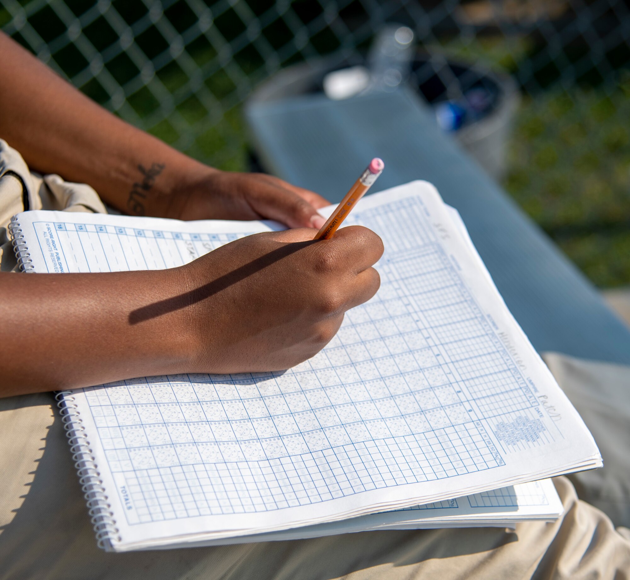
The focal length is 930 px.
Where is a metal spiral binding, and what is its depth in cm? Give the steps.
Location: (87, 471)
Edges: (62, 391), (110, 544)
Apparent size = sqrt((110 - 62)**2 + (544 - 391)**2) = 160 px
Actual size ~ 8.5 cm
Depth = focal length * actual size / apparent size = 930 * 8.5 / 160 = 49.4 cm
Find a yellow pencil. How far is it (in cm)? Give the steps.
Location: (351, 198)
Edges: (320, 239), (381, 159)
Apparent size = sqrt((381 - 320)**2 + (239 - 159)**2) = 101 px
Actual size ~ 5.7 cm
Depth = focal length * actual size / apparent size = 930 * 5.7 / 101 = 52.5 cm
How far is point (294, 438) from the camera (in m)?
0.535
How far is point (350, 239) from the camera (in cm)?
54.4
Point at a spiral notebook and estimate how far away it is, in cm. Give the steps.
Location: (328, 411)
Edges: (59, 393), (575, 411)
Apparent size = sqrt((575 - 59)**2 + (411 - 393)**2) = 516 px
Actual size ~ 30.4 cm
Depth = focal length * actual size / apparent size = 930 * 30.4 / 516 = 54.8 cm
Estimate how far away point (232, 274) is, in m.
0.538
